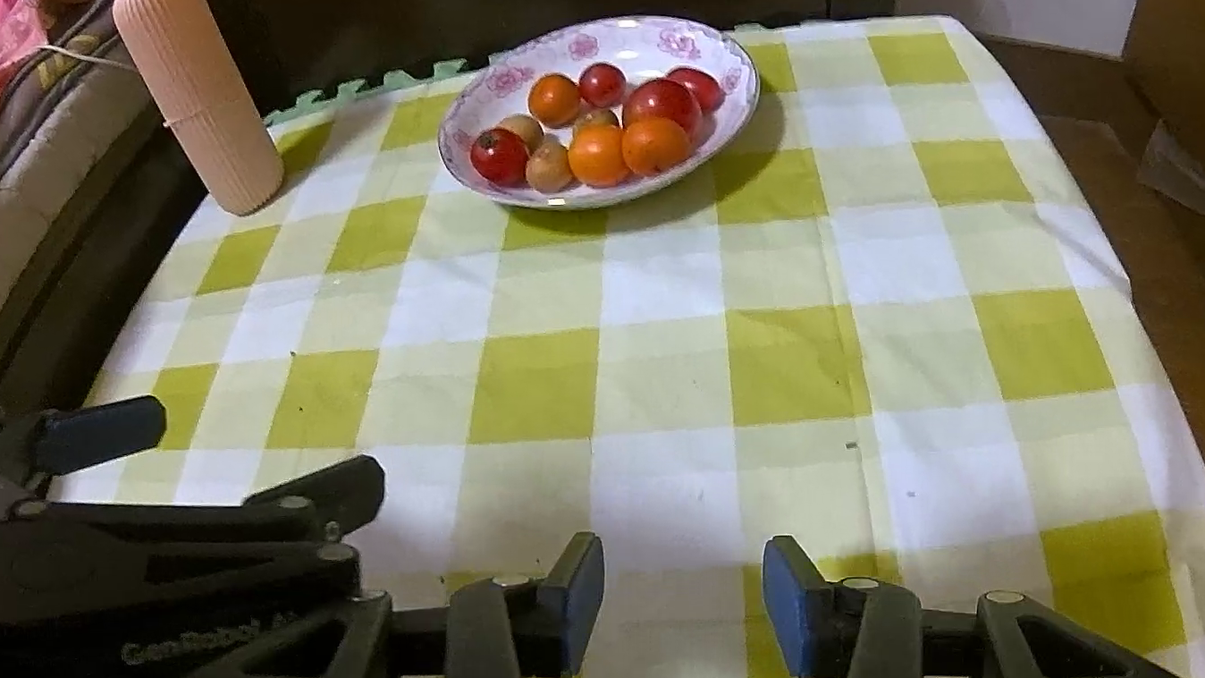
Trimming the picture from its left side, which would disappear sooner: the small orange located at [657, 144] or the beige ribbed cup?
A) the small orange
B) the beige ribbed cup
B
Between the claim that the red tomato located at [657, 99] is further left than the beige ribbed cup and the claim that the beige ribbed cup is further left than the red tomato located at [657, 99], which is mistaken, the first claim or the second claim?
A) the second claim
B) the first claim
B
